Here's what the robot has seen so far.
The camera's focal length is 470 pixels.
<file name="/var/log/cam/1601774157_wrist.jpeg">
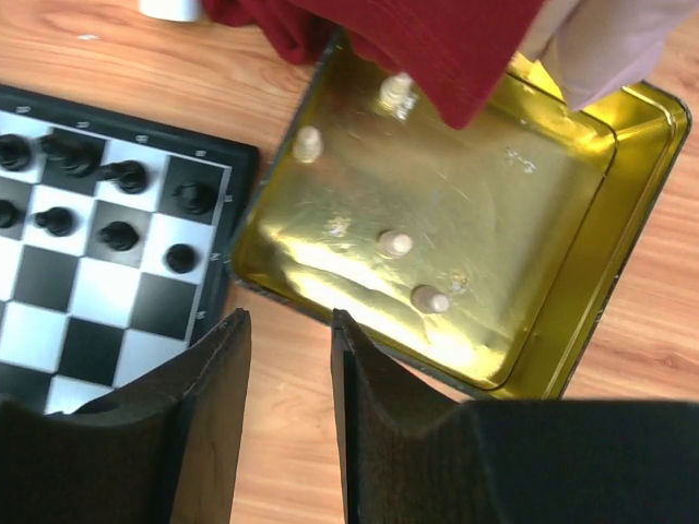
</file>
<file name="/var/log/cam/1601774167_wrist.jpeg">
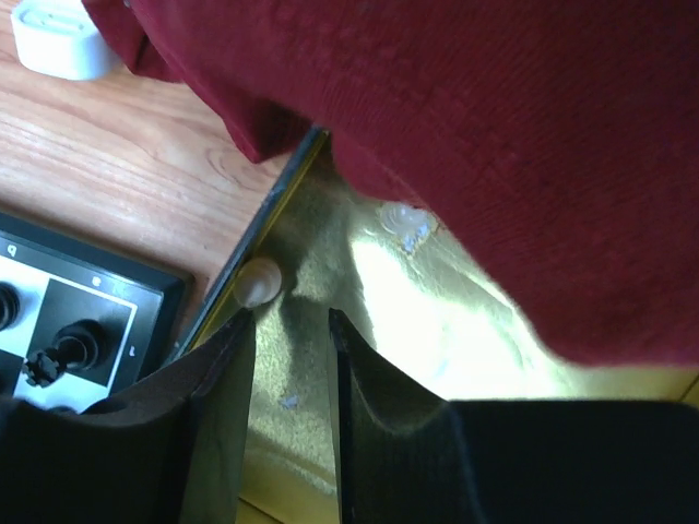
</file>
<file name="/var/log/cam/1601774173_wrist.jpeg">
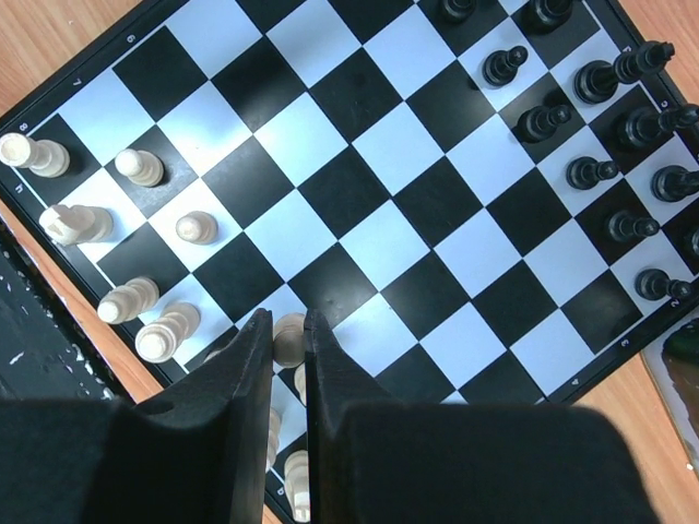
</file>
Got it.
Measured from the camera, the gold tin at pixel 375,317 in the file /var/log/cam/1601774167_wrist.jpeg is 180 millimeters away.
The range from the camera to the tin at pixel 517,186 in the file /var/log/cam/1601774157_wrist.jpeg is 277 millimeters.
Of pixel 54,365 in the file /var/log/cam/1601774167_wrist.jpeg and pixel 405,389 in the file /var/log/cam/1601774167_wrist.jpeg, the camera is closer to pixel 405,389 in the file /var/log/cam/1601774167_wrist.jpeg.
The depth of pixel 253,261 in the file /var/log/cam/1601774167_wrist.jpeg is 167 millimeters.
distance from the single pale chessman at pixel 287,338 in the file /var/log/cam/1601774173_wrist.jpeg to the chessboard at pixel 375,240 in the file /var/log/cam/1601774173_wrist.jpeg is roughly 91 millimeters
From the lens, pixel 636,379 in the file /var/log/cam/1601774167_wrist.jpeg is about 189 millimeters away.
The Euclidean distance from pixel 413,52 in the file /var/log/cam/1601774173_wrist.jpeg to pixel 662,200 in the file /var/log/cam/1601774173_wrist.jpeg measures 139 millimeters.
